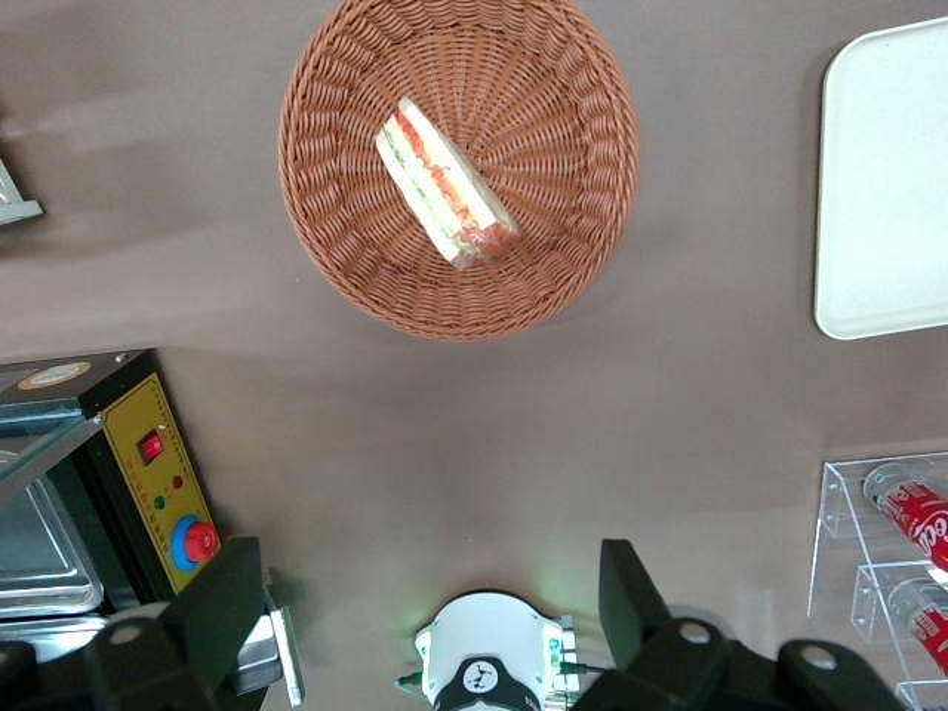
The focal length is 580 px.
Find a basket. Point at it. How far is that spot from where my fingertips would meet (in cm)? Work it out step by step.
Where the fingertips would meet: pixel (435, 547), depth ≈ 16.3 cm
Basket: pixel (514, 77), depth ≈ 47.1 cm
Ahead = object depth - fingertip depth = 47.1 - 16.3 = 30.8 cm
Right of the fingertips ≈ 4.2 cm
Down from the fingertips ≈ -28.8 cm
Straight-line distance = √(ahead² + right² + down²) = √(30.8² + 4.2² + (-28.8)²) = 42.4 cm
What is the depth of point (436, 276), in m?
0.544
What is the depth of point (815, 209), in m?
0.518
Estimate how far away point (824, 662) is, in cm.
9.3
